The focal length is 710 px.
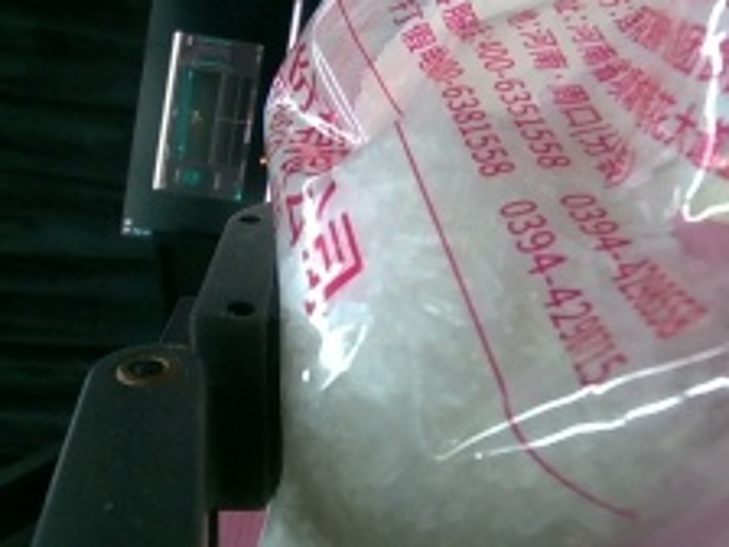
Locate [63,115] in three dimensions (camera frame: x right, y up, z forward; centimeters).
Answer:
(-72.5, 38.0, 167.8)

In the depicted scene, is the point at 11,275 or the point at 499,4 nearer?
the point at 499,4

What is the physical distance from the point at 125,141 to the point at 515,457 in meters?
1.77

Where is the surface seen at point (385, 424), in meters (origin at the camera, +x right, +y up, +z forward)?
(0.002, -0.017, 0.078)

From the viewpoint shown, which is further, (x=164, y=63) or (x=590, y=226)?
(x=164, y=63)

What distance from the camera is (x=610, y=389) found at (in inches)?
2.75

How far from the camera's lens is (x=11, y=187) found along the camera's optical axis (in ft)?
5.61

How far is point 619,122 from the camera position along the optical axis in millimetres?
82

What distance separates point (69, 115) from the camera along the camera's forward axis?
167.9 cm

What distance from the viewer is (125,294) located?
1781mm

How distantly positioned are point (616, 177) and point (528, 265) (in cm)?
1.5

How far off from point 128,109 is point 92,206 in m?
0.26

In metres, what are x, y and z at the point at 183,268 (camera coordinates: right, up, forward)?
(-0.419, 0.012, 1.631)

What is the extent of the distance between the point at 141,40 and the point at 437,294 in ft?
5.72

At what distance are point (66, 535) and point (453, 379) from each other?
40 mm

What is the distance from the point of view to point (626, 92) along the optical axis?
0.273 ft

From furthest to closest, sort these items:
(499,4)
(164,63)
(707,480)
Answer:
(164,63), (499,4), (707,480)

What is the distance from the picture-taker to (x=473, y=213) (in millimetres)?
80

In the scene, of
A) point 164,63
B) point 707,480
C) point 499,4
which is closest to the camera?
point 707,480

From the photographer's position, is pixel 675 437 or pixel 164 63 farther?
pixel 164 63

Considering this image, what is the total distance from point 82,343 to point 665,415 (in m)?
1.90

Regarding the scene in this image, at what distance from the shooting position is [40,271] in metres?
1.76

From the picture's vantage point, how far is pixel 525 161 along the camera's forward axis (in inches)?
3.23
